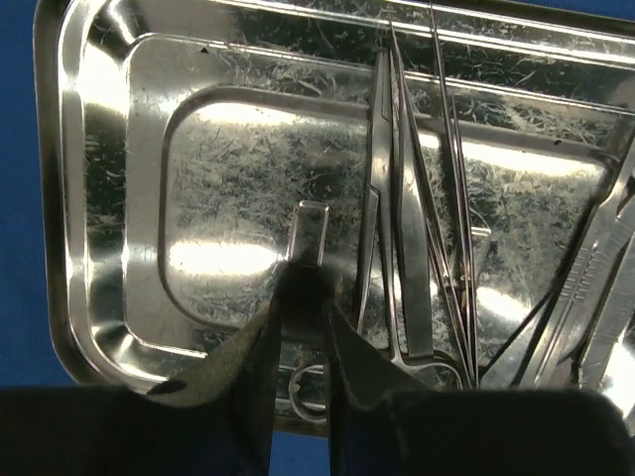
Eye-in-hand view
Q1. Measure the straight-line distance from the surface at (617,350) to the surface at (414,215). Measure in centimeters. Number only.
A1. 10.0

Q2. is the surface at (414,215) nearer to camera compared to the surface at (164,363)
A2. Yes.

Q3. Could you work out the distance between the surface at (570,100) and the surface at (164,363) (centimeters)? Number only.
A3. 18.3

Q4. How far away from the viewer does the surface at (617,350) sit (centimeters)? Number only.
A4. 15.1

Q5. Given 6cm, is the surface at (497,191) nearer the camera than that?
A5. No.

